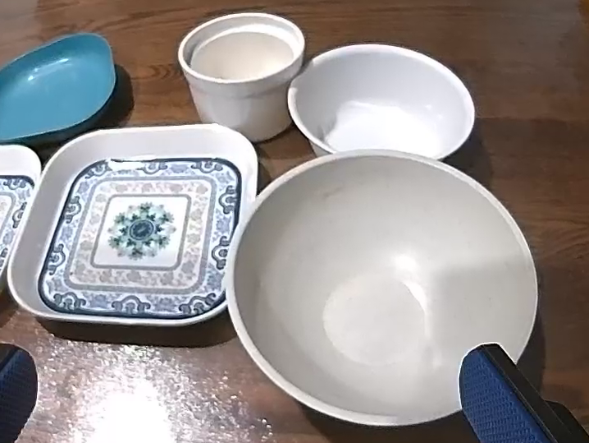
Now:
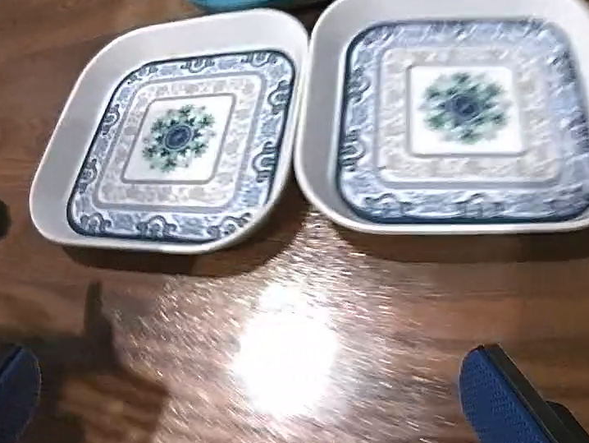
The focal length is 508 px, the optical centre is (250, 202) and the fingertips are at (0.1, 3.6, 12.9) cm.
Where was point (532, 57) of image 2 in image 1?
[208, 190]
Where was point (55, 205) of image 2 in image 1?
out of view
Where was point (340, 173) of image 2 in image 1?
[43, 275]
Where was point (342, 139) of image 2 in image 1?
[51, 250]
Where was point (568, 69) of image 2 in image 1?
[235, 200]
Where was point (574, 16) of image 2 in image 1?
[243, 158]
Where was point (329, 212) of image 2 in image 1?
[22, 304]
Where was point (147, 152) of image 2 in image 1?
out of view
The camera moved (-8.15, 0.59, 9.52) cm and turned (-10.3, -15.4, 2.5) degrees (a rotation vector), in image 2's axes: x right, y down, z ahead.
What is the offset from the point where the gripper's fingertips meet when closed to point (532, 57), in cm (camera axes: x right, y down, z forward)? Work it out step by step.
Match in image 1: (208, 190)
Lens distortion: too large to triangulate
Depth ≈ 21.3 cm
Right of the camera ≈ 13.8 cm
Down from the camera ≈ -7.1 cm
From the fingertips = (right, down, depth) − fingertips = (13.8, -7.1, 21.3) − (0.1, 3.6, 12.9) = (13.7, -10.7, 8.4) cm
Would closing now pinch that exact spot? no
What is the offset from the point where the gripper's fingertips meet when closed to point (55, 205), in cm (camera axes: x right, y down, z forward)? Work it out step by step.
Match in image 1: out of view, so can't triangulate
Depth ≈ 26.1 cm
Right of the camera ≈ -10.6 cm
Down from the camera ≈ 0.2 cm
From the fingertips = (right, down, depth) − fingertips = (-10.6, 0.2, 26.1) − (0.1, 3.6, 12.9) = (-10.7, -3.4, 13.2) cm
Would closing now pinch that exact spot? no
